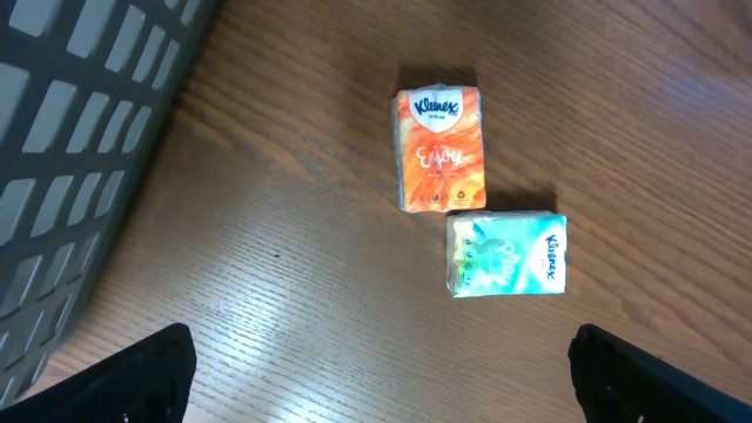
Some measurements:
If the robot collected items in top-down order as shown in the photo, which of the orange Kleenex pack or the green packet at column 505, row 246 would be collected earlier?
the orange Kleenex pack

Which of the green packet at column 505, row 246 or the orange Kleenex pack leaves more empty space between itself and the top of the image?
the green packet

